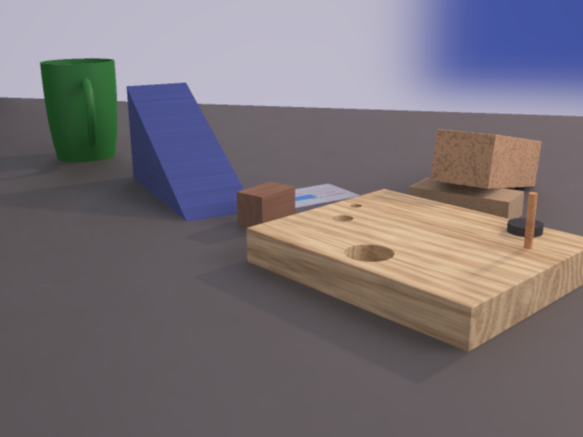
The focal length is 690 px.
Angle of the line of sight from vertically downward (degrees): 72°
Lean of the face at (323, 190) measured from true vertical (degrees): 90°
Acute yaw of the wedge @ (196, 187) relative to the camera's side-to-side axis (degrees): 63°
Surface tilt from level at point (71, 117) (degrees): 87°
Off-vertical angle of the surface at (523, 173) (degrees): 0°
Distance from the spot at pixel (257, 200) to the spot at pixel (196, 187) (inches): 3.5 inches
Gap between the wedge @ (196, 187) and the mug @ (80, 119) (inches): 2.3 inches
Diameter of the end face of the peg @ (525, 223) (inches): 0.9 inches
